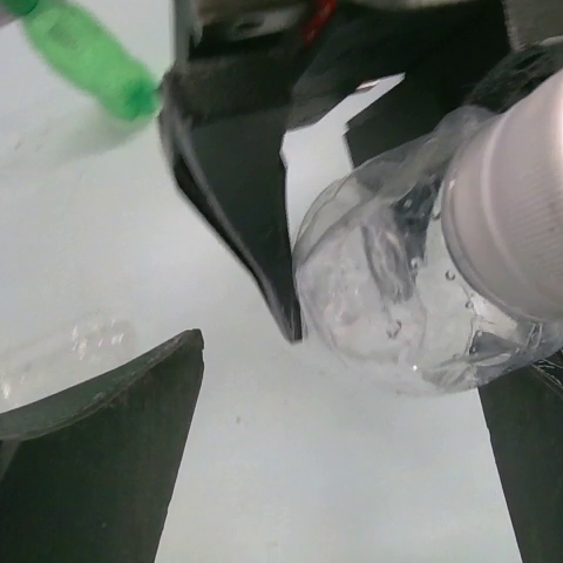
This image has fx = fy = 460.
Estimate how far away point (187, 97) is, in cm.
8.5
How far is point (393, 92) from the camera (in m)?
0.147
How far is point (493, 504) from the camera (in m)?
0.344
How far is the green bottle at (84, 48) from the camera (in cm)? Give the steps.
Actual span ≈ 5.7 cm
Endpoints: (60, 74), (104, 28)
Apparent span = √((104 - 60)² + (74 - 28)²) = 64 px
Depth = focal length × actual span / apparent span = 460 × 5.7 / 64 = 41.0 cm
